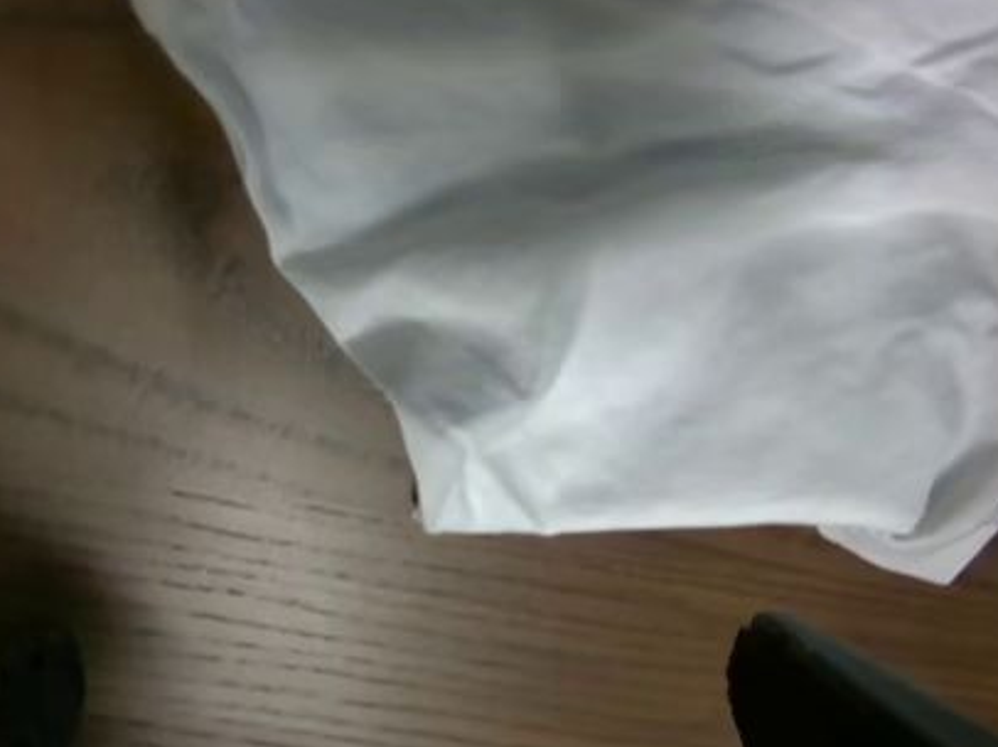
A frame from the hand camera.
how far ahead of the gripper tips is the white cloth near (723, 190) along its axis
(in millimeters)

Around 101 mm to go.

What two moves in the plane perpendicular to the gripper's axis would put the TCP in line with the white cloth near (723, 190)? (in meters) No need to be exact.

To line the gripper up with the white cloth near (723, 190) in its own frame, it should move 0.07 m to the right and 0.03 m up.

